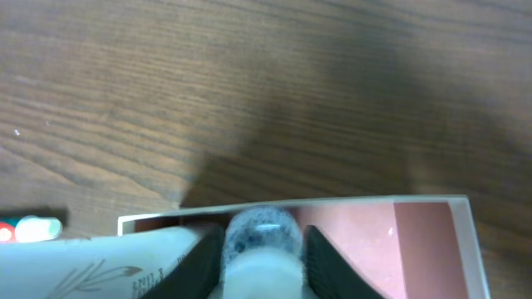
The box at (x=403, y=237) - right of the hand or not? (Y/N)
Y

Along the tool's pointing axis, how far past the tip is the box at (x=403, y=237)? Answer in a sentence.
Measured along the approach axis, the fingertips are short of the box at (x=403, y=237) by 10.3 centimeters.

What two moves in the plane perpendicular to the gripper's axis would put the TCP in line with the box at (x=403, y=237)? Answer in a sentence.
It's 11.7 centimeters right and 9.0 centimeters down in the gripper's frame.

